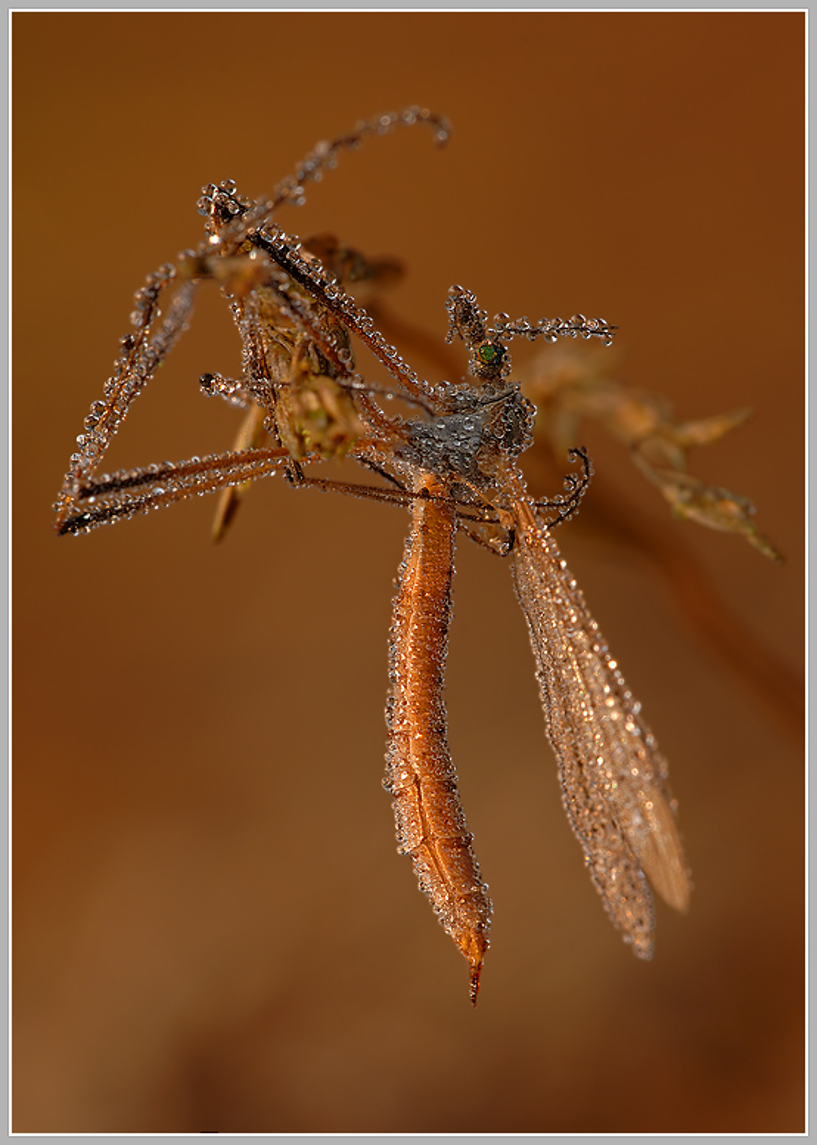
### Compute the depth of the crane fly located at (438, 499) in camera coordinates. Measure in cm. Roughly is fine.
4cm

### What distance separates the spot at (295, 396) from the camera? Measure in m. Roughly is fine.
0.03m

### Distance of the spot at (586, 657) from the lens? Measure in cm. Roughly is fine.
4cm

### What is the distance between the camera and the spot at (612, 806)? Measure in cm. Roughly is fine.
4cm

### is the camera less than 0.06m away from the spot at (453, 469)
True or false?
true

